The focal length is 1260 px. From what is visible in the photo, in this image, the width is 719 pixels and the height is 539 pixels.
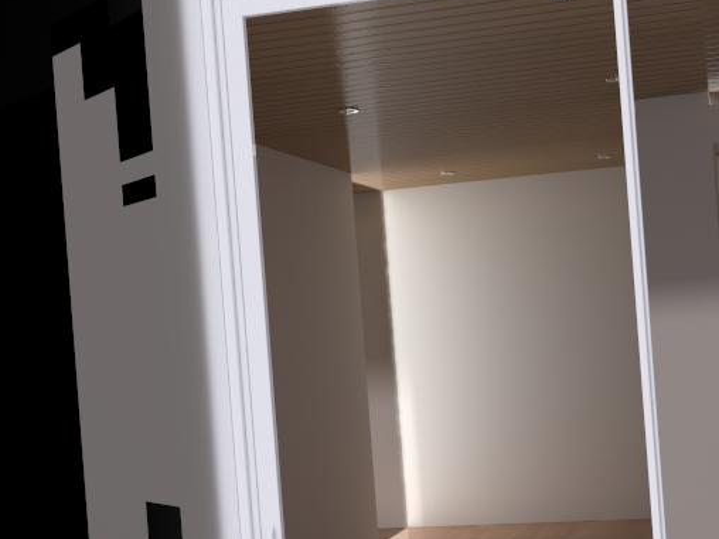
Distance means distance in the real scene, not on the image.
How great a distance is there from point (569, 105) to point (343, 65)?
176 cm

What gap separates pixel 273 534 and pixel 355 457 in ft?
16.4

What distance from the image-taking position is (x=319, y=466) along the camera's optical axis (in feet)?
25.6

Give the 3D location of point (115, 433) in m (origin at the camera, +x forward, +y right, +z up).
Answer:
(3.62, -0.69, -0.47)

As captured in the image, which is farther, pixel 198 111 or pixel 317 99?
pixel 317 99

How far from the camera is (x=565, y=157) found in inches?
345

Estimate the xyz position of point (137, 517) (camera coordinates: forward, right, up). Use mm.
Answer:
(3590, -625, -702)

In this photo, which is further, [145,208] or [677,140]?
[677,140]

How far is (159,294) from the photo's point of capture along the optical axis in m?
3.58

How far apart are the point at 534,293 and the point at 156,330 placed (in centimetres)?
639

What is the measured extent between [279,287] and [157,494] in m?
3.89

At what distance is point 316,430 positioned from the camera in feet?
25.6

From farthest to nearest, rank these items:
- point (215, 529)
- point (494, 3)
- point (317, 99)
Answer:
point (317, 99), point (494, 3), point (215, 529)

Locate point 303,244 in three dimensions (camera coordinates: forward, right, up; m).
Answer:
(7.87, -0.34, 0.16)

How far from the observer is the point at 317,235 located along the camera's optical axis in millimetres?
8134

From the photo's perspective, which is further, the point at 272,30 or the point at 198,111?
the point at 272,30

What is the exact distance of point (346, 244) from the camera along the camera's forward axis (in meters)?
8.65

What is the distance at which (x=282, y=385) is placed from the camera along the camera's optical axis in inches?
289

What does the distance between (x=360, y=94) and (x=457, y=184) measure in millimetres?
3999

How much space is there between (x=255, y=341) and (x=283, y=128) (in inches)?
134

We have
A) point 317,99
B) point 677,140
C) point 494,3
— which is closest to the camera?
point 494,3

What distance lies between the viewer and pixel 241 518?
11.5 ft

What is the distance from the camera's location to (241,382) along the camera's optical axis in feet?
11.6
